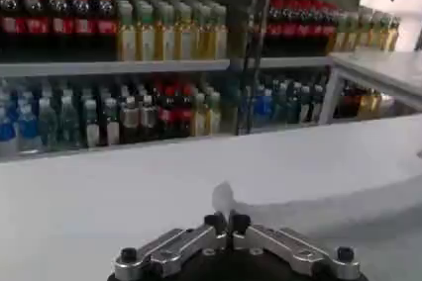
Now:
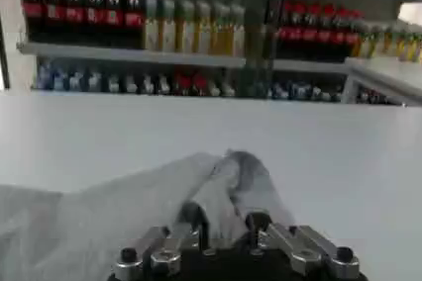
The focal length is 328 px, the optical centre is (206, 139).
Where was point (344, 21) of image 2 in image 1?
[319, 13]
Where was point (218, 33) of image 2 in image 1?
[200, 35]
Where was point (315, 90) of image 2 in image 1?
[296, 84]
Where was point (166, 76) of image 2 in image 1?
[144, 83]
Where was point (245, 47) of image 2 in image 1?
[227, 48]
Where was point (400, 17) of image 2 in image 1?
[362, 3]
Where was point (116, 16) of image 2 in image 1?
[88, 25]
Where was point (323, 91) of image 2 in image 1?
[303, 85]
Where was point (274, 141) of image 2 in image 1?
[357, 191]
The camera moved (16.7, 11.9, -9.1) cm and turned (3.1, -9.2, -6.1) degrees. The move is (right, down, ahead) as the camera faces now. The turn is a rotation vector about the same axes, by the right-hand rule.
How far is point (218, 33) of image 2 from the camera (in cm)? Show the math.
Match in image 1: (200, 35)
Lens distortion: small
With the camera's turn undone = (200, 35) rotated by (-3.1, 9.2, 6.1) degrees = (263, 56)
Shift in x = 263 - 218 = 45 px
Pixels from centre = 263 - 206 = 57 px
Depth = (focal length * move right - pixels from centre * move ahead) / shift = (328 * 16.7 - 57 * (-9.1)) / 45 = (5477.6 - (-518.7)) / 45 = 5996.3 / 45 = 133.3 cm
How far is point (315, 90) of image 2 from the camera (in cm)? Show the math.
Match in image 1: (296, 84)
Lens distortion: small
With the camera's turn undone = (296, 84) rotated by (-3.1, 9.2, 6.1) degrees = (360, 113)
Shift in x = 360 - 315 = 45 px
Pixels from centre = 360 - 206 = 154 px
Depth = (focal length * move right - pixels from centre * move ahead) / shift = (328 * 16.7 - 154 * (-9.1)) / 45 = (5477.6 - (-1401.4)) / 45 = 6879 / 45 = 152.9 cm
